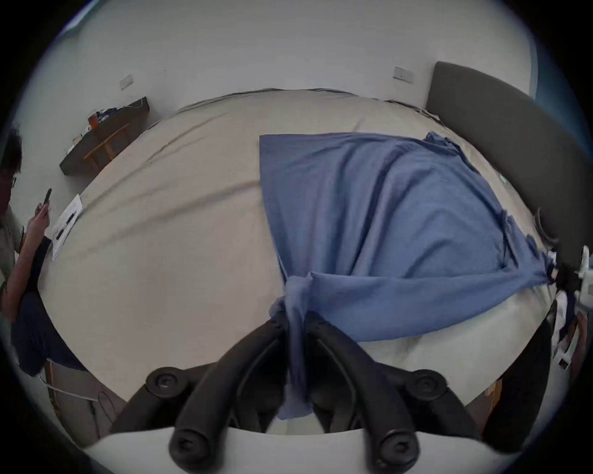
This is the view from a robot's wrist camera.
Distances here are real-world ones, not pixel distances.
Straight-line distance, the point at column 264, row 185 to the point at column 208, row 273: 15.1 cm.
The distance of the point at column 228, row 345 from the point at column 375, row 146 is about 43.0 cm.
In camera coordinates, the point at column 369, row 283 has a depth of 13.3 cm.
